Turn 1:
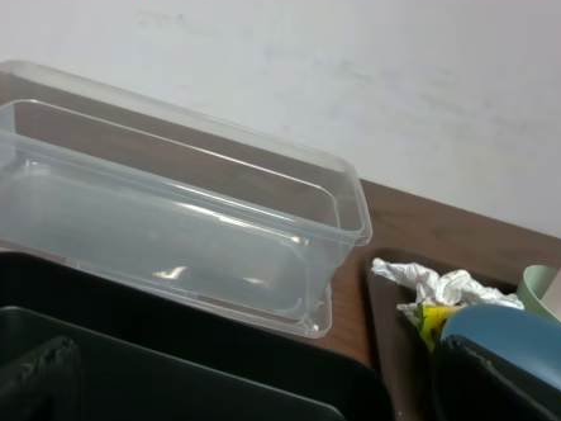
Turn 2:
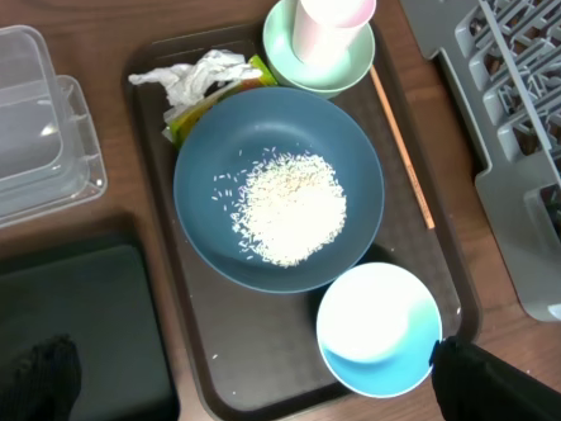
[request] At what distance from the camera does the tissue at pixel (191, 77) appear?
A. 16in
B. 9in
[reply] A. 16in
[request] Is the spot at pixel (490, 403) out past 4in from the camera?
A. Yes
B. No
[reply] B. No
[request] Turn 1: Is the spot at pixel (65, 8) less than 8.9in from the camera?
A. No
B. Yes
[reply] A. No
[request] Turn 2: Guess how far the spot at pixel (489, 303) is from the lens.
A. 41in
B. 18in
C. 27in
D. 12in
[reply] B. 18in
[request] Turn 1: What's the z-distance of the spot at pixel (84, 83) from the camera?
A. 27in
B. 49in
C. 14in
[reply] C. 14in
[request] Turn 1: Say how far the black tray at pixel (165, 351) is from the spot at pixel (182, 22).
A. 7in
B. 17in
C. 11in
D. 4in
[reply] B. 17in
